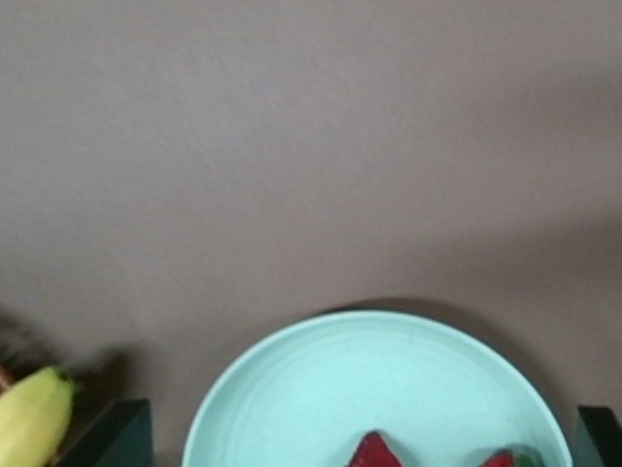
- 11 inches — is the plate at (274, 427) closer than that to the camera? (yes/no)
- no
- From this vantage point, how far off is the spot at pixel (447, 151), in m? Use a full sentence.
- In this image, the depth of the spot at pixel (447, 151) is roughly 0.35 meters.
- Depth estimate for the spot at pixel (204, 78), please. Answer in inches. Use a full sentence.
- From the lens, the spot at pixel (204, 78) is about 14 inches away.
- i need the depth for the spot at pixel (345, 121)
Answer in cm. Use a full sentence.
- In camera coordinates, the spot at pixel (345, 121) has a depth of 36 centimeters.
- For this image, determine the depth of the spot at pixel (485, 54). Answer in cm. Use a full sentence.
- The z-distance from the camera to the spot at pixel (485, 54) is 33 centimeters.
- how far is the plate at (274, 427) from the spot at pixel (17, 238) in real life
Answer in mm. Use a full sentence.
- distance from the spot at pixel (17, 238) to the plate at (274, 427) is roughly 170 millimeters
